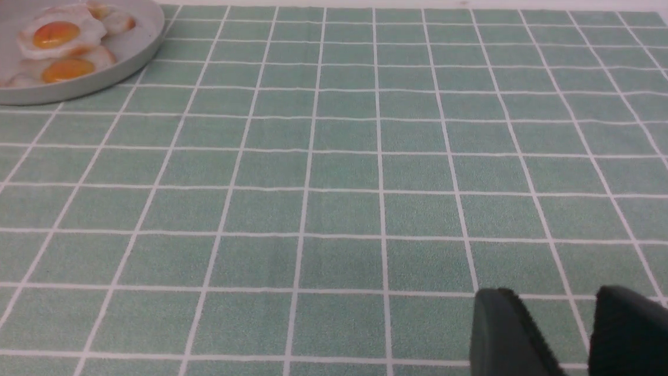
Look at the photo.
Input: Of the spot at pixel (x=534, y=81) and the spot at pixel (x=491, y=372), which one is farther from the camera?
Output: spot at pixel (x=534, y=81)
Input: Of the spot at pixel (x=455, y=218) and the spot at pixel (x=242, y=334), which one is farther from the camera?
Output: spot at pixel (x=455, y=218)
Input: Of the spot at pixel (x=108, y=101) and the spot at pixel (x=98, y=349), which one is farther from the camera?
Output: spot at pixel (x=108, y=101)
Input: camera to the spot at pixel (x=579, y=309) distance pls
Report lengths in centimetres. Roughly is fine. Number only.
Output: 27
